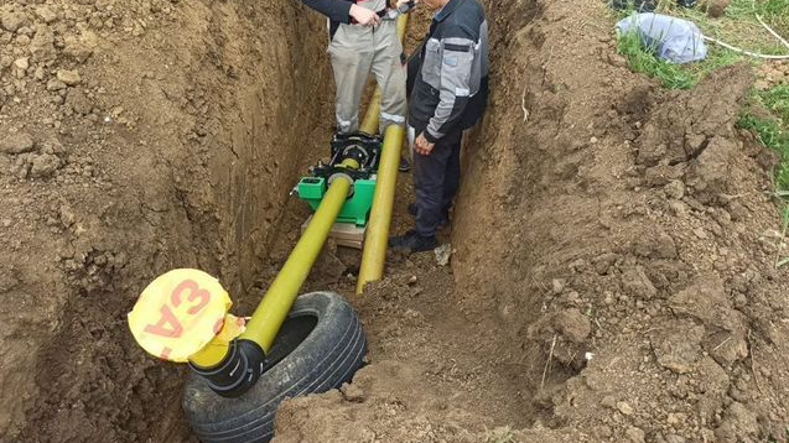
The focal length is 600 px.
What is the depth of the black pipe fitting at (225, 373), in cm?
256.8
